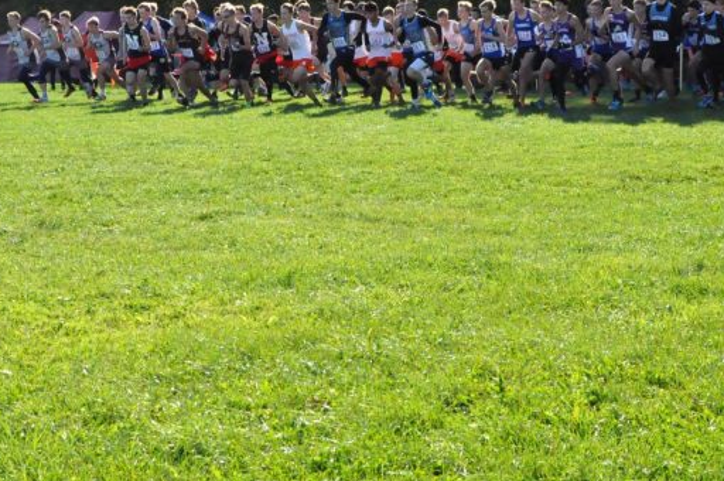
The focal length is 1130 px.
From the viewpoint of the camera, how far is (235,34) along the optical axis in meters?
22.3

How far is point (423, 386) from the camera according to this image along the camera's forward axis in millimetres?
5059

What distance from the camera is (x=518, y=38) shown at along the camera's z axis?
65.4ft

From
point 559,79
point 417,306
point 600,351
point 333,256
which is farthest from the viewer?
point 559,79

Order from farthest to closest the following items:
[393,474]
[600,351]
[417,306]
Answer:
[417,306]
[600,351]
[393,474]

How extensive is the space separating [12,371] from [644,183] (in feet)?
23.6

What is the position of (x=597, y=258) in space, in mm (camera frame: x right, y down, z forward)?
(1584, 119, 7591)

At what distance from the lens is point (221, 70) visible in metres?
23.8

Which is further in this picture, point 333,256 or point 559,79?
point 559,79

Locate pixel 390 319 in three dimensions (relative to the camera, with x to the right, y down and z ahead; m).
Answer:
(0.16, 0.43, 6.22)

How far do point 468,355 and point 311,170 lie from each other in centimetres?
686

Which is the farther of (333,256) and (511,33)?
(511,33)

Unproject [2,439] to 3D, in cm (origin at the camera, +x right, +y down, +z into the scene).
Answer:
(-143, 79, 455)

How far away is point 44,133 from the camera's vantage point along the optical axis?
54.3 ft

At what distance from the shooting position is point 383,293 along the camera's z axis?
6795 millimetres

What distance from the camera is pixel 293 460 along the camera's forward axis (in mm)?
4320

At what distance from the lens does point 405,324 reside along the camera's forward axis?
6106mm

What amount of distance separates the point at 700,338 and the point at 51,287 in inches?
152

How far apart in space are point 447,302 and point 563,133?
901cm

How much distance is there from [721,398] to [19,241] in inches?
221

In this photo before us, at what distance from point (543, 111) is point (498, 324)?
1335 centimetres

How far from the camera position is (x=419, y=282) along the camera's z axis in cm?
705
